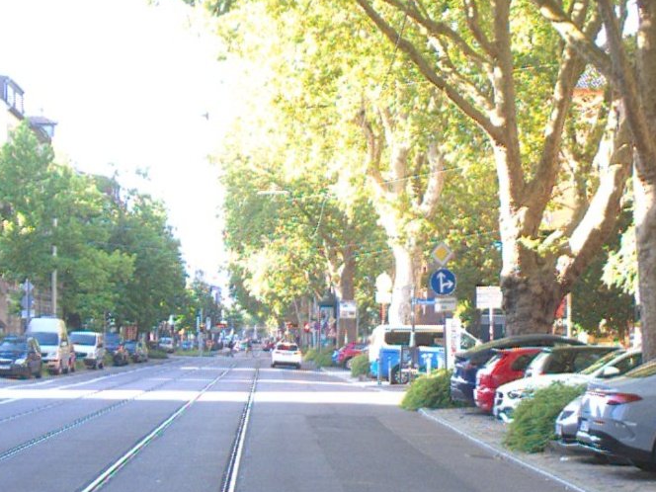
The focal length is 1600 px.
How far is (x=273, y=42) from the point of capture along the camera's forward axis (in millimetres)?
40790

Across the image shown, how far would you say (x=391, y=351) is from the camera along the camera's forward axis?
188ft

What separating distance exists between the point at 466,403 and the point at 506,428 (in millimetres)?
7226

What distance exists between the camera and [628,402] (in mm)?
18098

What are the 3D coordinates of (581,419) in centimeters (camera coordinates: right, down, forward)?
(307, 200, 1931)

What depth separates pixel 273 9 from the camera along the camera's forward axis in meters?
37.3

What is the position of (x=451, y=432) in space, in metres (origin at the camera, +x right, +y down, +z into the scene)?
(2.26, 3.23, 28.96)

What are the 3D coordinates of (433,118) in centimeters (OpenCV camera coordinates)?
(427, -494, 6523)

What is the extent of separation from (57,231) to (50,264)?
4.56ft

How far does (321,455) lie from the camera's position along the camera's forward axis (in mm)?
21343

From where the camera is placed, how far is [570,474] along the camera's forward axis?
1937 centimetres

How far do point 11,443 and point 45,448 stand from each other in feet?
5.03

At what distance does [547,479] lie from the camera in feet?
63.5

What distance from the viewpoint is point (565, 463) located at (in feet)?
68.6

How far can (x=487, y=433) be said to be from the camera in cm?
2764
